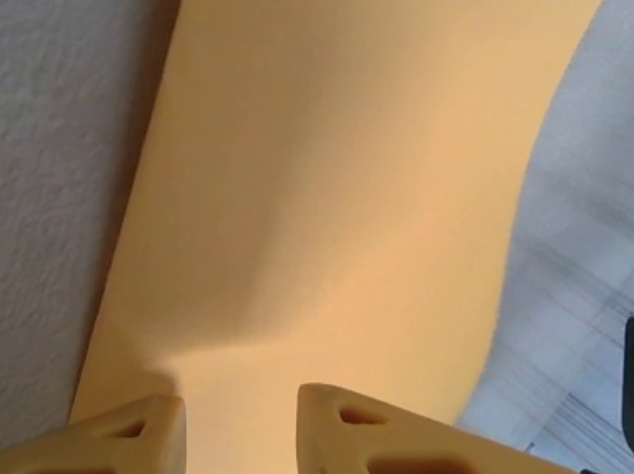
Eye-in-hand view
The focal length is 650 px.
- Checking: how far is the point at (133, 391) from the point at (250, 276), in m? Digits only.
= 0.021
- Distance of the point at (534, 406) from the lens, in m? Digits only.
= 0.498
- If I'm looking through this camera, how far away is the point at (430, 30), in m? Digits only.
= 0.084
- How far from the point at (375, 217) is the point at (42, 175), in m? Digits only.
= 0.060
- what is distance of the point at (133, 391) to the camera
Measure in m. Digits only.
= 0.082
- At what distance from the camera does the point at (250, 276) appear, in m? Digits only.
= 0.086
